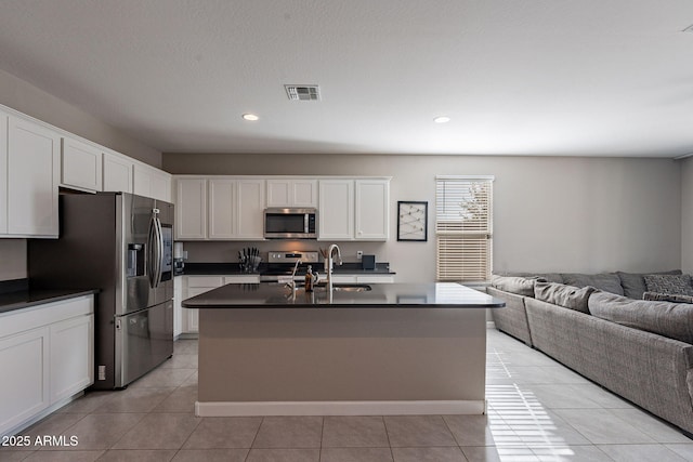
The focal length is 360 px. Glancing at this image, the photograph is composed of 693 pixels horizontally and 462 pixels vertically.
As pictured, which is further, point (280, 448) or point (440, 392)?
point (440, 392)

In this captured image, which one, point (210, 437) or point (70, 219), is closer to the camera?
point (210, 437)

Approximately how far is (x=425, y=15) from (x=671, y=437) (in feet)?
10.4

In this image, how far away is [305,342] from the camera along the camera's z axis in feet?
9.12

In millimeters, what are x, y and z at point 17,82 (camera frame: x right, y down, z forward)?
(-2720, -1228, 3018)

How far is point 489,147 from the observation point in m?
5.14

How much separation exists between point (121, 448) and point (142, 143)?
3.90 m

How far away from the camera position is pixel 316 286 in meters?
3.70

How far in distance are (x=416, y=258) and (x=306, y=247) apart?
1680 millimetres

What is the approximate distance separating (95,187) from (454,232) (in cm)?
460

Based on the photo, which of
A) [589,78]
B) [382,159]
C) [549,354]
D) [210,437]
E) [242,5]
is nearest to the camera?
[242,5]

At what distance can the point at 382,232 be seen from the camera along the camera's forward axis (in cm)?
521

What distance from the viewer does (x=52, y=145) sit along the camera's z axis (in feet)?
9.80

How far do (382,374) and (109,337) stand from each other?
7.82 feet

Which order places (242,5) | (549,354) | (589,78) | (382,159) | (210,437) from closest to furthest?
(242,5), (210,437), (589,78), (549,354), (382,159)

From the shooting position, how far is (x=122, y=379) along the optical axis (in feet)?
10.6

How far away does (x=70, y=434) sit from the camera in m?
2.51

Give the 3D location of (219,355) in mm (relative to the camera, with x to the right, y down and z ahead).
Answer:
(-962, 941, 2756)

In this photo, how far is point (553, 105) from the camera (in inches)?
139

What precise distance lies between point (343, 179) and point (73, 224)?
3167mm

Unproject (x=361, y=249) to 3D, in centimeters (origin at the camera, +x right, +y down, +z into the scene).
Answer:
(22, 28, 555)

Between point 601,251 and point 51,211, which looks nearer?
point 51,211

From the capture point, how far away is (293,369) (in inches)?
109
